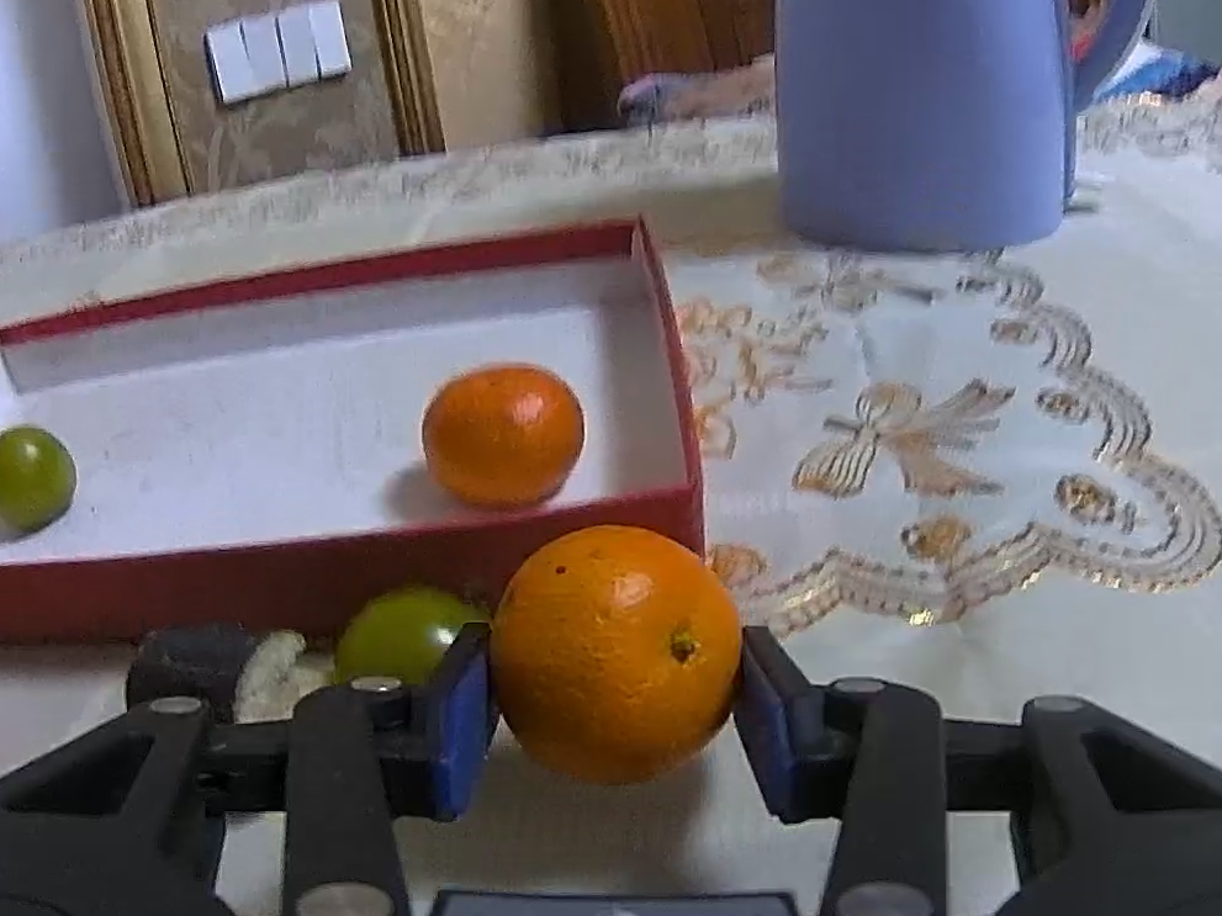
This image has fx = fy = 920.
In a depth image where larger numbers mean farther from the camera, which would have the larger value, the blue kettle or the large orange seen at (615, 637)?
(1) the large orange
(2) the blue kettle
Answer:
(2) the blue kettle
Is there more horizontal room between the blue kettle and the right edge of the photo than between it and the left edge?
(1) no
(2) yes
Answer:
(1) no
Suppose a radar at the camera lens pinged once. Would the echo off the blue kettle arrive after the echo off the large orange seen at (615, 637)?
(1) yes
(2) no
Answer:
(1) yes
Seen from behind a backlit sign showing this photo, does the green tomato seen at (26, 476) appear to the left or right of the blue kettle?
(1) left
(2) right
Answer:
(2) right
In the sentence 'the blue kettle is ___ than the large orange seen at (615, 637)', which word makes the sentence false, smaller or bigger?
(1) bigger
(2) smaller
Answer:
(2) smaller
From the camera's view, the green tomato seen at (26, 476) is on which side of the large orange seen at (615, 637): right or left?
(1) left
(2) right
Answer:
(1) left
